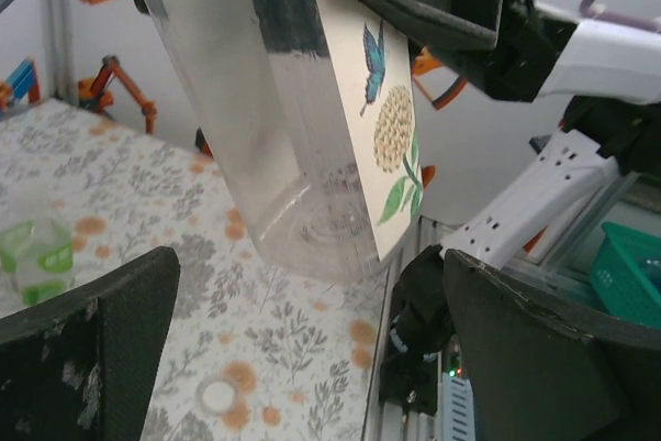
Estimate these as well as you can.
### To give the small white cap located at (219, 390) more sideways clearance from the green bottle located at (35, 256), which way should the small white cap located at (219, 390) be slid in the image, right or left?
right

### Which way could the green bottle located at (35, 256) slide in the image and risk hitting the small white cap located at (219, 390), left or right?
right

